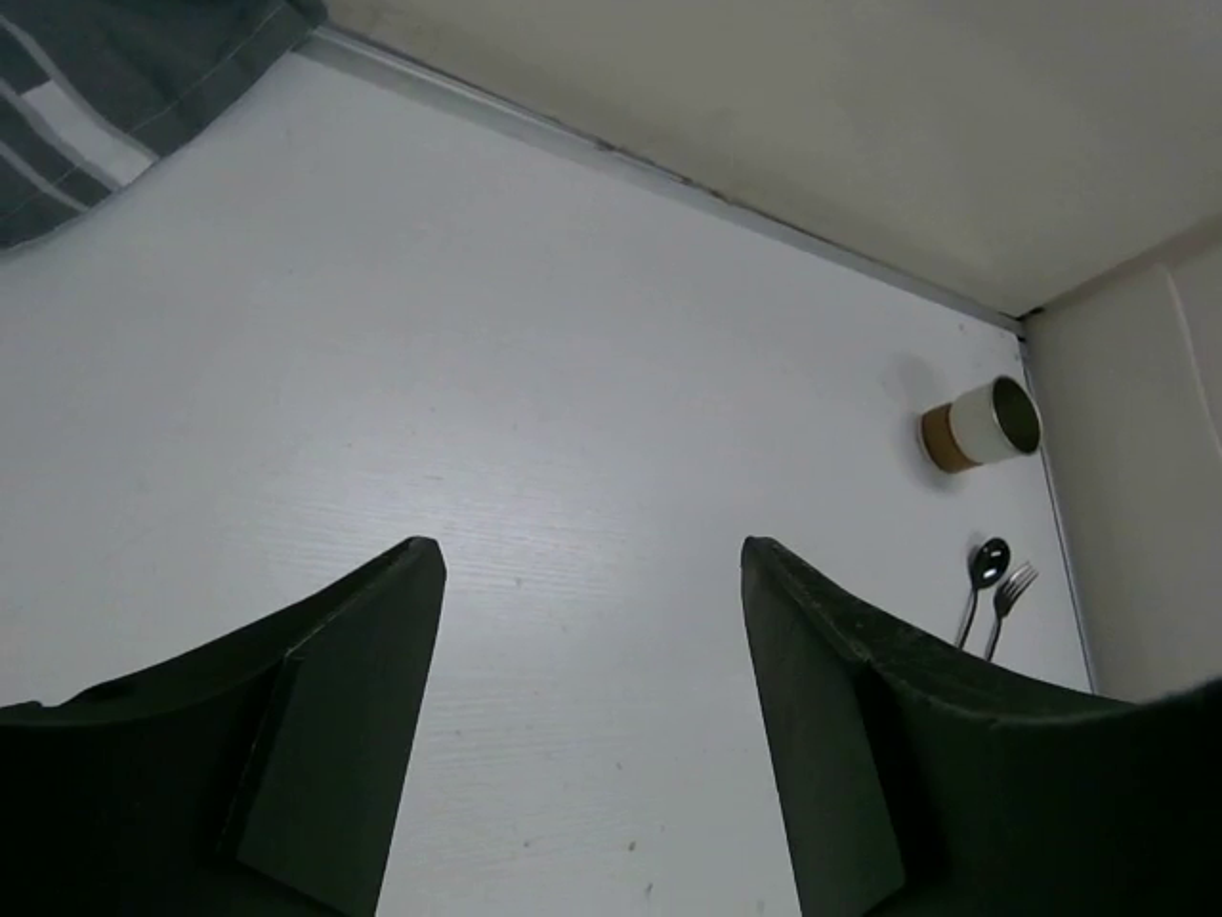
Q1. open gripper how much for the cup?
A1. 0.068 m

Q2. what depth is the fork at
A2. 0.740 m

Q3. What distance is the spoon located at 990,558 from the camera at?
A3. 0.714 m

